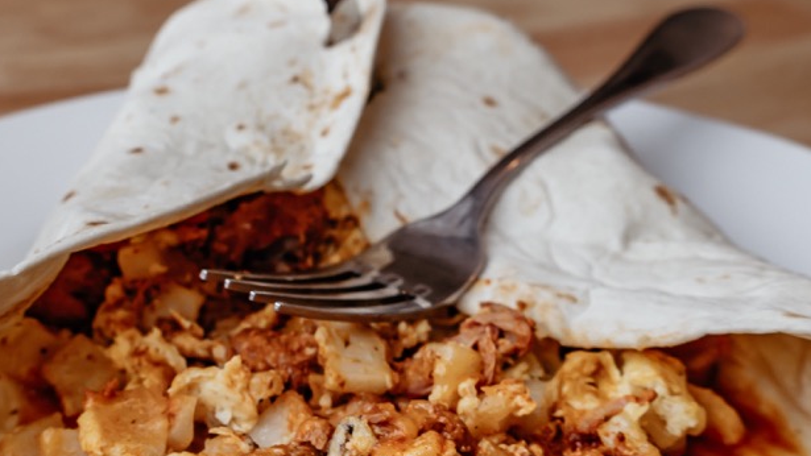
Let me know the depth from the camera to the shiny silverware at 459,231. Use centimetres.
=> around 37.7 centimetres
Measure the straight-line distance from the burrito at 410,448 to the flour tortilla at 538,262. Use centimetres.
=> around 6.3 centimetres
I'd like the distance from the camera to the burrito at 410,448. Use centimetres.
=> around 32.4 centimetres
